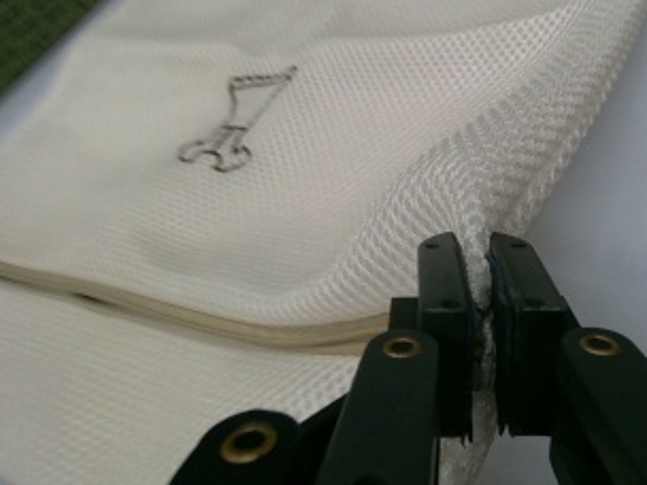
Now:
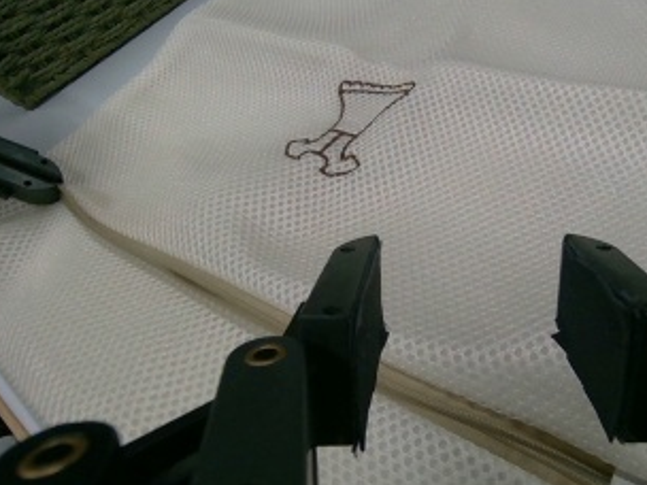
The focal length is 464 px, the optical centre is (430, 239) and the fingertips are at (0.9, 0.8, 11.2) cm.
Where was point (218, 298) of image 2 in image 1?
[127, 310]
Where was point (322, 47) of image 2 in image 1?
[209, 49]
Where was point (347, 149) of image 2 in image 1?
[239, 143]
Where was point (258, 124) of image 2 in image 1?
[153, 134]
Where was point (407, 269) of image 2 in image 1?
[300, 243]
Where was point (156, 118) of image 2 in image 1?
[55, 147]
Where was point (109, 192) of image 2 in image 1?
[9, 229]
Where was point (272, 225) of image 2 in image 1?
[172, 230]
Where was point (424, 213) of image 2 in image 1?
[315, 189]
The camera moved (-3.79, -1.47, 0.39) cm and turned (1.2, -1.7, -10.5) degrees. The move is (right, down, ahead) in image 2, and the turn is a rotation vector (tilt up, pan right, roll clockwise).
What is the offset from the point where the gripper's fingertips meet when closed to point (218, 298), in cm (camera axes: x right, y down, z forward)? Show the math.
Same point in image 1: (127, 310)
Lens distortion: small
Corrected for the turn = (127, 310) rotated by (-1.2, 1.7, 10.5) degrees = (137, 264)
Shift in x = 137 − 218 = -81 px
Pixels from centre = 137 − 430 = -293 px
Depth = (focal length × move right − pixels from centre × move ahead) / shift = (464 × (-3.79) − (-293) × 0.39) / (-81) = (-1758.56 − (-114.27)) / (-81) = -1644.29 / (-81) = 20.3 cm
Right of the camera = (x − centre x) × depth / focal length = (218 − 430) × 20.3 / 464 = -9.3 cm
Down from the camera = (y − centre y) × depth / focal length = (298 − 239) × 20.3 / 464 = 2.6 cm
Offset = (right, down, depth) − fingertips = (-9.3, 2.6, 20.3) − (0.9, 0.8, 11.2) = (-10.2, 1.8, 9.1) cm
Between the fingers? no
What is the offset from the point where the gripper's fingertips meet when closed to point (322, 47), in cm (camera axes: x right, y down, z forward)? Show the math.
Same point in image 1: (209, 49)
Lens distortion: small
Corrected for the turn = (209, 49) rotated by (-1.2, 1.7, 10.5) degrees = (264, 28)
Shift in x = 264 − 322 = -58 px
Pixels from centre = 264 − 430 = -166 px
Depth = (focal length × move right − pixels from centre × move ahead) / shift = (464 × (-3.79) − (-166) × 0.39) / (-58) = (-1758.56 − (-64.74)) / (-58) = -1693.82 / (-58) = 29.2 cm
Right of the camera = (x − centre x) × depth / focal length = (322 − 430) × 29.2 / 464 = -6.8 cm
Down from the camera = (y − centre y) × depth / focal length = (47 − 239) × 29.2 / 464 = -12.1 cm
Offset = (right, down, depth) − fingertips = (-6.8, -12.1, 29.2) − (0.9, 0.8, 11.2) = (-7.7, -12.9, 18.0) cm
Between the fingers? no
